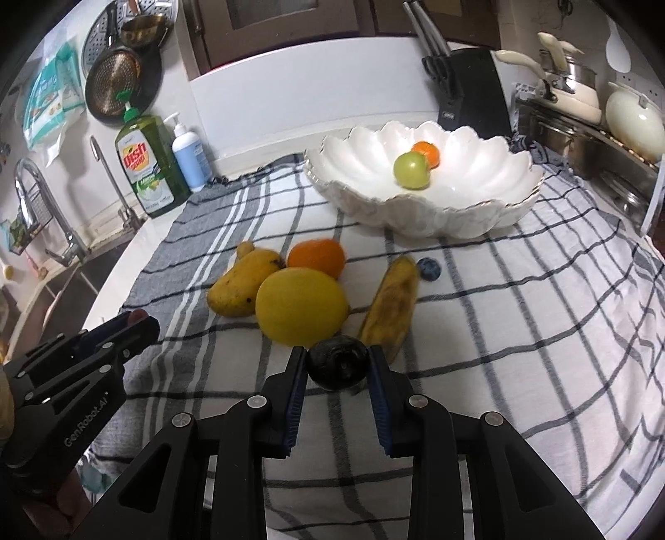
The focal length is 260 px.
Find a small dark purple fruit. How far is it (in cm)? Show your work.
Pixel: (338, 362)
Edges: (330, 338), (344, 389)
Size in pixels = √((344 - 330)² + (389 - 338)²) = 53 px
True size ≈ 2.4 cm
Distance from the camera = focal length · true size / size in pixels = 260 · 2.4 / 53 = 11.8 cm
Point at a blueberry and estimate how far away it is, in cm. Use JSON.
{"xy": [430, 268], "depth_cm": 20.1}
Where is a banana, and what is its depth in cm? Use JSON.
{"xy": [386, 323], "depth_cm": 16.2}
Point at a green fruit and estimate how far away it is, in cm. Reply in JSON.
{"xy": [410, 169], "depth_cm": 27.8}
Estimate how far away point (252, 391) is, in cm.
16.4
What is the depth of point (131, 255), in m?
0.357
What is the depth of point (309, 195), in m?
0.351
